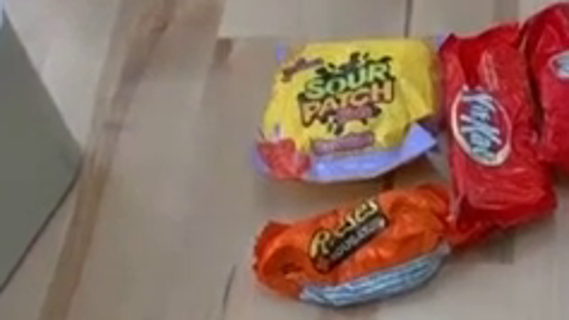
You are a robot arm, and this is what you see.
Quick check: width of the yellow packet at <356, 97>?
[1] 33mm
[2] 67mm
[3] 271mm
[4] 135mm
[2] 67mm
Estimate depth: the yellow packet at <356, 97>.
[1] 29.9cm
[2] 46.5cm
[1] 29.9cm
